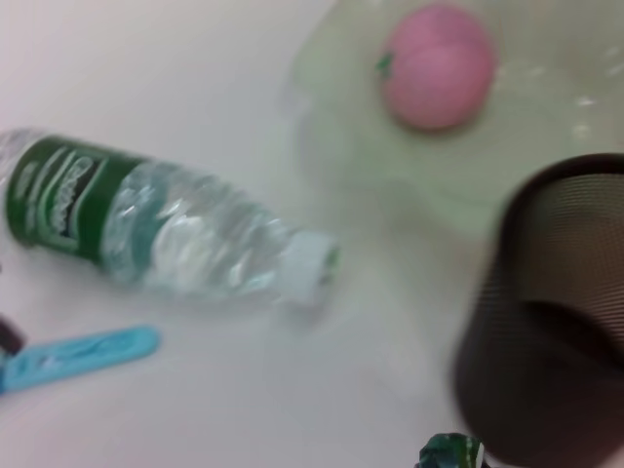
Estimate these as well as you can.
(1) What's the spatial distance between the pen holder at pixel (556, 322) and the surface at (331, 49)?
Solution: about 182 millimetres
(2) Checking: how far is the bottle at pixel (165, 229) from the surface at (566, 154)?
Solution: about 227 millimetres
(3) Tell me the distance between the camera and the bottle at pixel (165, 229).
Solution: about 257 millimetres
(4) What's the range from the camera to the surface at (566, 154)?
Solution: about 338 millimetres
